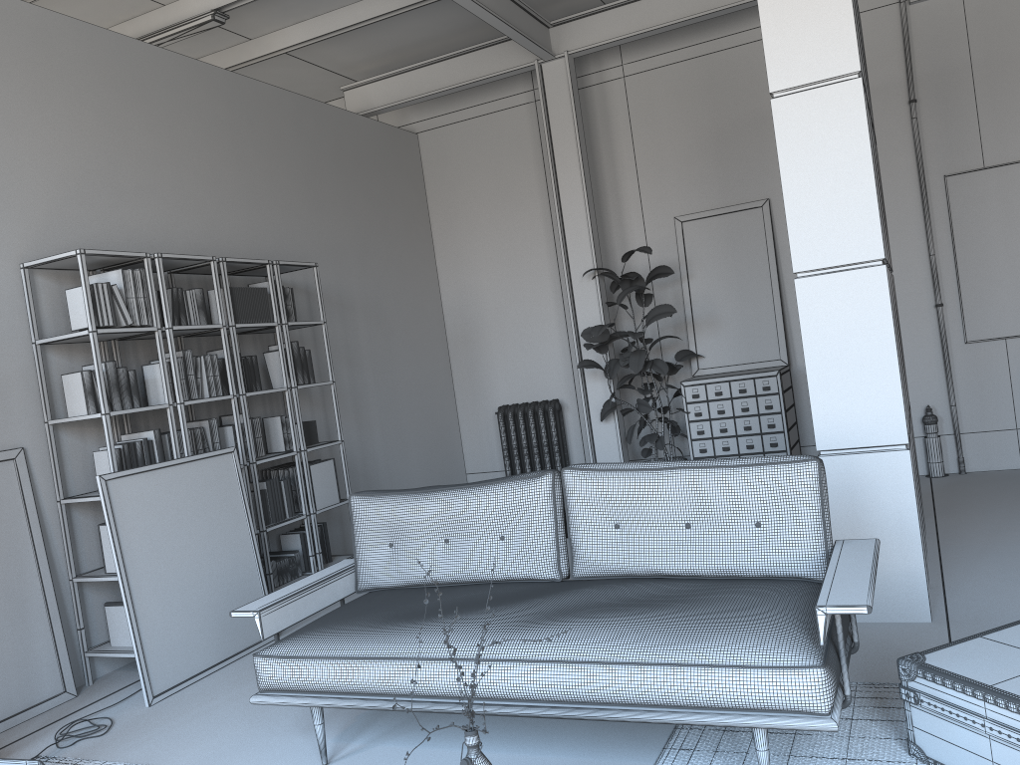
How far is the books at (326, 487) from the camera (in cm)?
604.1
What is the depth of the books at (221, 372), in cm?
558.5
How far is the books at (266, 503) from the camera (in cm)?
564.1
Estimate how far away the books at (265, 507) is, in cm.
561.9
